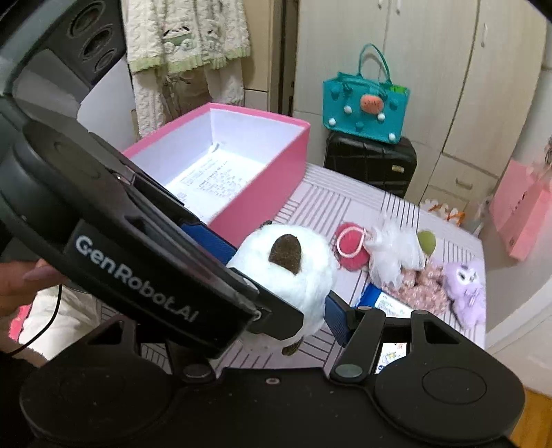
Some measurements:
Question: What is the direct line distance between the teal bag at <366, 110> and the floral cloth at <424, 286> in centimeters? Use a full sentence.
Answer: The actual distance between the teal bag at <366, 110> and the floral cloth at <424, 286> is close to 66.9 centimeters.

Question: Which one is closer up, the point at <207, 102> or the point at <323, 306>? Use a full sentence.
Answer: Comparing the point at <207, 102> with the point at <323, 306>, the nearer to the camera is the point at <323, 306>.

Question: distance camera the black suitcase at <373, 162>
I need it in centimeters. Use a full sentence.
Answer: The distance between the camera and the black suitcase at <373, 162> comes out to 83.4 centimeters.

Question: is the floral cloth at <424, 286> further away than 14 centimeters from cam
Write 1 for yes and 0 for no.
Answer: 1

